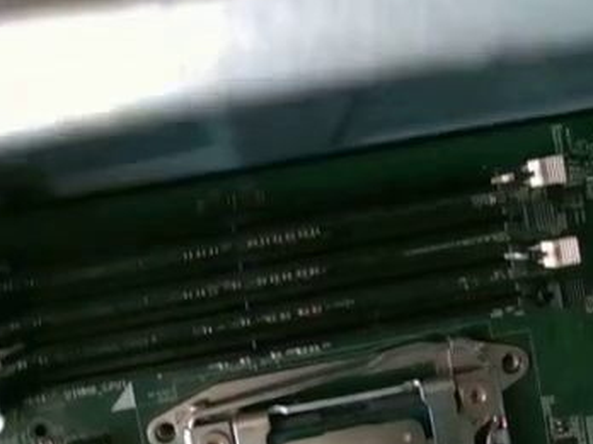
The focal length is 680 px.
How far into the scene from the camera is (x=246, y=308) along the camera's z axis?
17.7 cm

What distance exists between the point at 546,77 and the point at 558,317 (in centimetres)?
8.2

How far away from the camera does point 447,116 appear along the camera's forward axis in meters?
0.158

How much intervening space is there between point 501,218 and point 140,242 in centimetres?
9.5

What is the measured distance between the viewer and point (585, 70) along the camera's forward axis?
123mm

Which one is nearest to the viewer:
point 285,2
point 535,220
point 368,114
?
point 285,2

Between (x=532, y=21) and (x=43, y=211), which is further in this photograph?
(x=43, y=211)

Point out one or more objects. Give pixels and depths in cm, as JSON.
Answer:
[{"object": "silvery cpu cover", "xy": [472, 398], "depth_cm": 17.4}]

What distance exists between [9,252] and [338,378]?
0.301 feet

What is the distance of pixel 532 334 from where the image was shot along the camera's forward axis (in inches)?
7.11

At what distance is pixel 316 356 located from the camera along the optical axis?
0.178 meters

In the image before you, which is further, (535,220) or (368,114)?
(535,220)

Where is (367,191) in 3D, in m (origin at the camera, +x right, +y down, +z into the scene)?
(0.019, -0.008, 0.179)

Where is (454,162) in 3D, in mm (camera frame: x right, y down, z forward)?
(43, -16, 180)

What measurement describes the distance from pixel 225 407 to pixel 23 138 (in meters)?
0.152

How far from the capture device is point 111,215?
0.586 ft

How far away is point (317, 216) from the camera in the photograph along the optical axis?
7.01 inches

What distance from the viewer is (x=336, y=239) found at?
0.178 m
